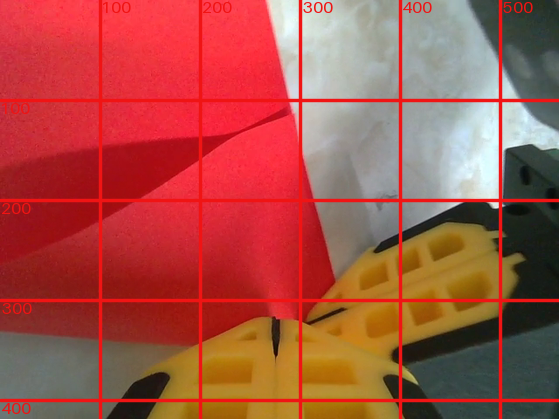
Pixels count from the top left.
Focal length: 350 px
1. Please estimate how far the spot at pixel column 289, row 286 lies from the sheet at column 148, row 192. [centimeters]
5.3 cm
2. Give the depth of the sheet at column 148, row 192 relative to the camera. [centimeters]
7.7 cm
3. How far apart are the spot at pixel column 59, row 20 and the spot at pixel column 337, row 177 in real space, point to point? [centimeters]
8.7 cm
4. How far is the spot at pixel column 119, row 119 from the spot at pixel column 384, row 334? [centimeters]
8.7 cm
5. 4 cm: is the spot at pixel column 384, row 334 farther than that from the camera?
Yes
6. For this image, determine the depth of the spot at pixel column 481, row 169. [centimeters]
20.3 cm
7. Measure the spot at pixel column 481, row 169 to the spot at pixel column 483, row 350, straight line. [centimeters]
16.2 cm
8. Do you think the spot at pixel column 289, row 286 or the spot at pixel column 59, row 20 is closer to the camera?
The spot at pixel column 59, row 20
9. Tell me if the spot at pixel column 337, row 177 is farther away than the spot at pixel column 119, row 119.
Yes
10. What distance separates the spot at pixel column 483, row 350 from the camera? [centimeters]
7.2 cm
